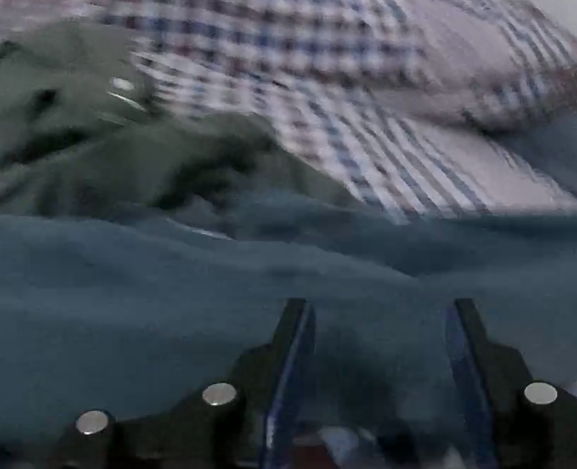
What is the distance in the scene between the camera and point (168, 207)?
34.5cm

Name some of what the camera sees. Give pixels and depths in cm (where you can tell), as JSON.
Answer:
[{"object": "teal garment", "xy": [172, 296]}, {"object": "crumpled dark green garment", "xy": [53, 141], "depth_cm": 28.4}, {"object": "rolled checked quilt", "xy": [258, 7], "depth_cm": 68.6}]

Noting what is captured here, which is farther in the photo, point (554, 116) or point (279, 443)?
point (554, 116)

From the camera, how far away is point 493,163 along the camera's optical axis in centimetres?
81.7

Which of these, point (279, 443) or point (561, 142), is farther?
point (561, 142)

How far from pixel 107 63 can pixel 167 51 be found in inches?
13.93

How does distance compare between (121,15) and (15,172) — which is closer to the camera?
(15,172)

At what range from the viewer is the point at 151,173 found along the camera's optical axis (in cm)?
32.2

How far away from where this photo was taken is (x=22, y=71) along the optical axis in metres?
0.341

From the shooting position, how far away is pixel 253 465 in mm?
70

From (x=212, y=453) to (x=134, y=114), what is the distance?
31.4 centimetres

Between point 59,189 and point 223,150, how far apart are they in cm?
13.6

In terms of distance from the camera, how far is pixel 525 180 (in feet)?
2.602

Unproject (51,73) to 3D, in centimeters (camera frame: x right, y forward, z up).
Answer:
(-21.9, 33.0, 13.4)

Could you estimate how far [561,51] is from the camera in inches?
33.54

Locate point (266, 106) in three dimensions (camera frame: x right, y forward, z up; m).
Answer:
(-0.038, 0.644, 0.193)

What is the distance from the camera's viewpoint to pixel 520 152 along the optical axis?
966mm

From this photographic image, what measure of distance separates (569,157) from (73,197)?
100.3cm
